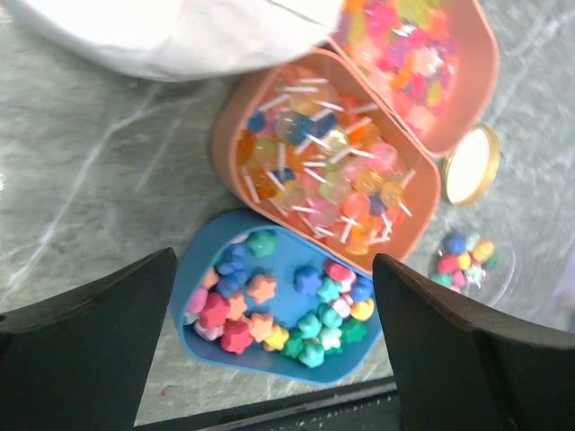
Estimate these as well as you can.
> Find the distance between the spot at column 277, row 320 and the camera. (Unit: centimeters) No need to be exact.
About 30 centimeters from the camera.
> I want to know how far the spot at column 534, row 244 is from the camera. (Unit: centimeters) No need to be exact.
The depth is 53 centimeters.
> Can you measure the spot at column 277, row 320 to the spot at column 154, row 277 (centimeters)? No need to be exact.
roughly 19 centimeters
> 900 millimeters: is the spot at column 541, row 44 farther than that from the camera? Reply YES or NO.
NO.
